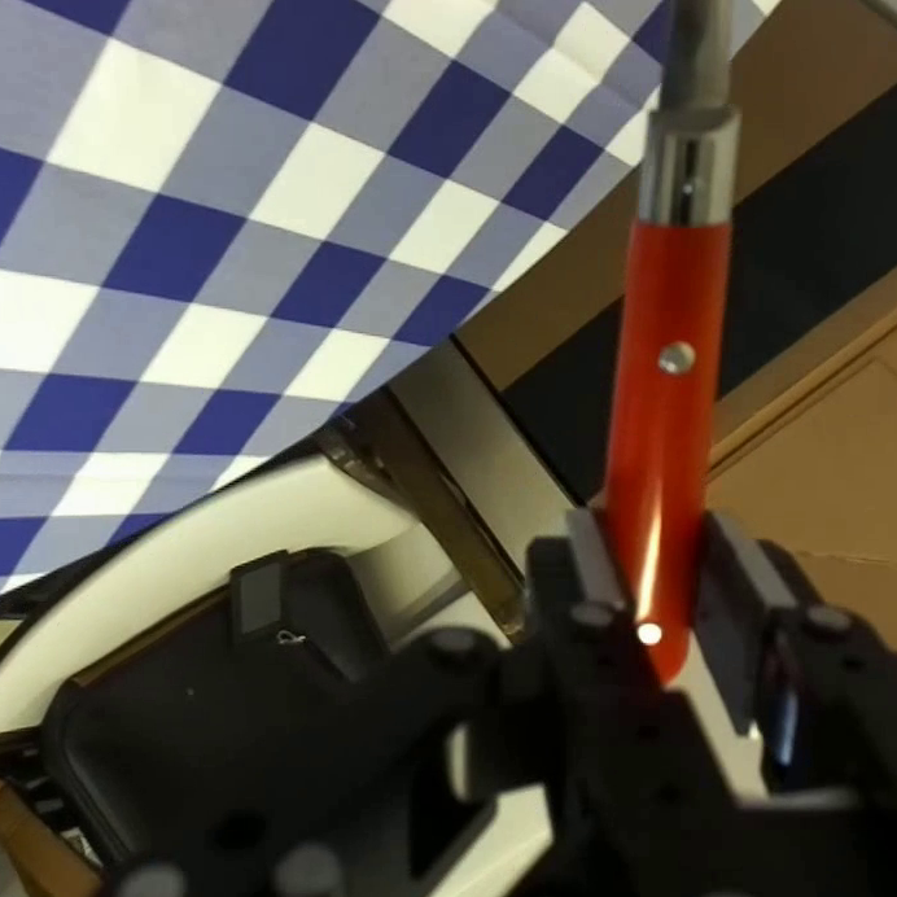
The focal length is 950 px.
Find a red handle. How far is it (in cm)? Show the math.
Position in the image: (677, 254)
Edge pixels: (609, 443), (708, 454)
Span in pixels = √((708 - 609)² + (454 - 443)²) = 100 px
Physical span ≈ 1.6 cm
Depth = focal length × physical span / span in pixels = 950 × 1.6 / 100 = 15.2 cm
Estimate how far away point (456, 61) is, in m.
0.35
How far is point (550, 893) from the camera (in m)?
0.09
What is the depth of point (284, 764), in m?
0.10
